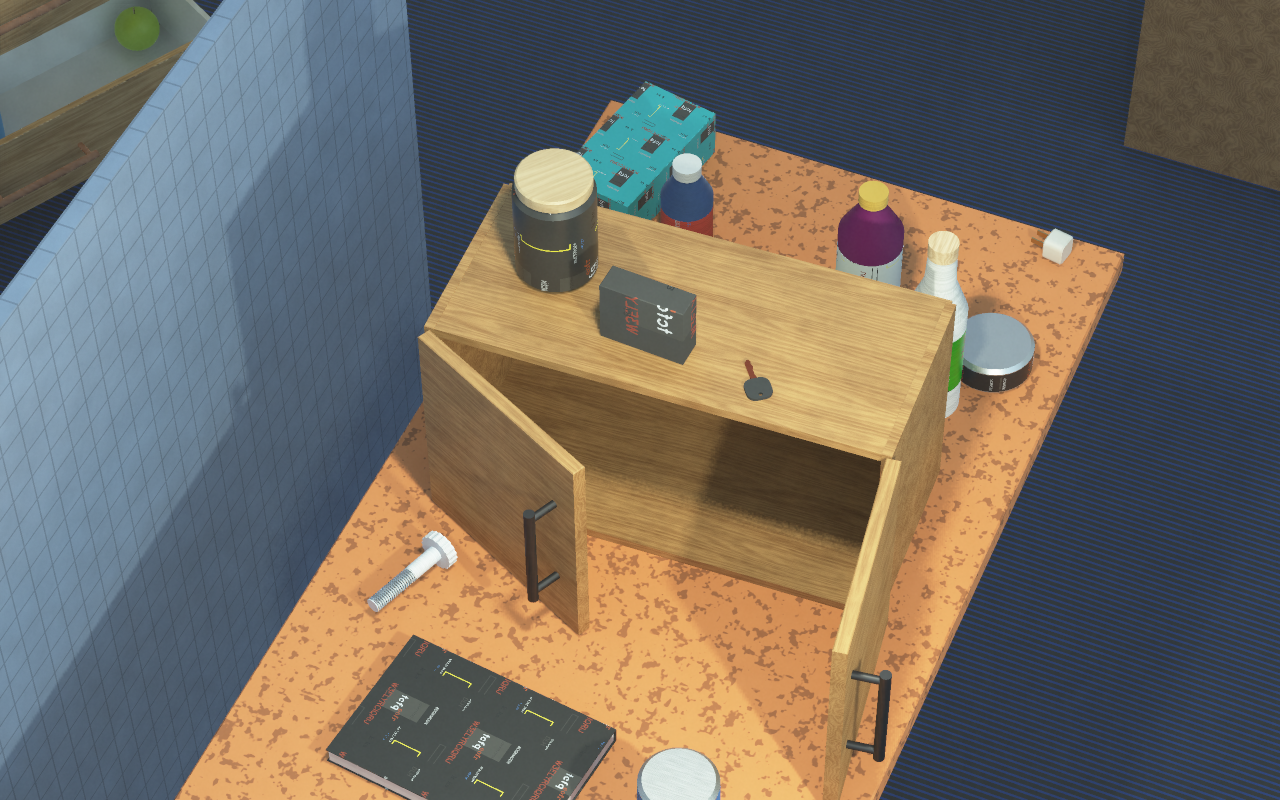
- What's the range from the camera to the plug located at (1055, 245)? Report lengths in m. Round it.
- The plug located at (1055, 245) sits about 3.4 metres away.
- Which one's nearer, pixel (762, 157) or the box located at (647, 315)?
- The nearer one is the box located at (647, 315).
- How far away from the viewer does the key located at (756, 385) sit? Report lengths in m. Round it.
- I'd estimate 3.0 metres.
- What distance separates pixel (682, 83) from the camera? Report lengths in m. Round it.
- It's 5.0 metres away.
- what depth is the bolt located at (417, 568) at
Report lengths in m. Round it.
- The depth is 3.2 metres.
